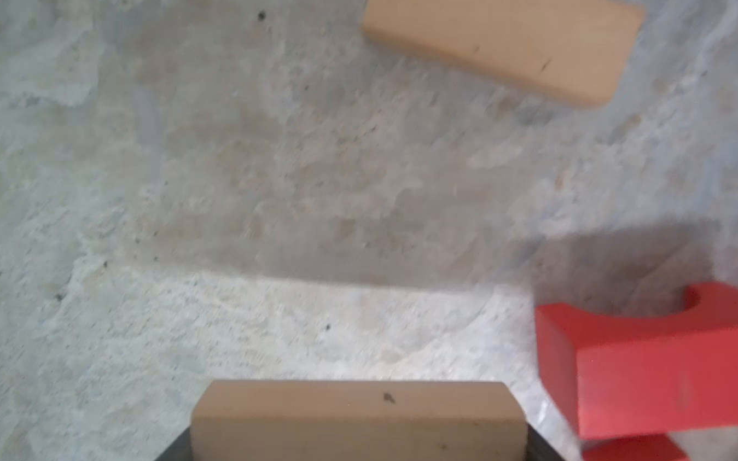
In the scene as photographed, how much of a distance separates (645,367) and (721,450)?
0.07 metres

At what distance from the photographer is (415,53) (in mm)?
116

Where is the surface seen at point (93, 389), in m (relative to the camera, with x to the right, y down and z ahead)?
(-0.116, 0.062, 0.151)

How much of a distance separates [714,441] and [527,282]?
0.09 meters

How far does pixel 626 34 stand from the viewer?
104mm

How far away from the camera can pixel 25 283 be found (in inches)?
5.63

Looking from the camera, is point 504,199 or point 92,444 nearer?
point 504,199

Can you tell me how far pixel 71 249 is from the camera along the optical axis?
0.14 m

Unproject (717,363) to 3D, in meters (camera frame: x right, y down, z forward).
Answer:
(0.097, 0.035, 0.107)

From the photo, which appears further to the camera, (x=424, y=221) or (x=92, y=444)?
(x=92, y=444)

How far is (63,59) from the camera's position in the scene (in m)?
0.13

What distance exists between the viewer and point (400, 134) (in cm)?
12.5

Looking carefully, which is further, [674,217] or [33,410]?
[33,410]

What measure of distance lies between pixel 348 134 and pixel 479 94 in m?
0.04

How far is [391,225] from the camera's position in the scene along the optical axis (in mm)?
131

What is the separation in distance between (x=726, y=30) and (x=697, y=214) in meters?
0.05

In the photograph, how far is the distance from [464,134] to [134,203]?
12.1 cm

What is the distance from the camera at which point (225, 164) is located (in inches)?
5.11

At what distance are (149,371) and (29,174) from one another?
0.08m

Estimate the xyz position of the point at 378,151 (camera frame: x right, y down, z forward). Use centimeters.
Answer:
(0.3, -2.5, 12.7)

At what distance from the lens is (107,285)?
0.14 m
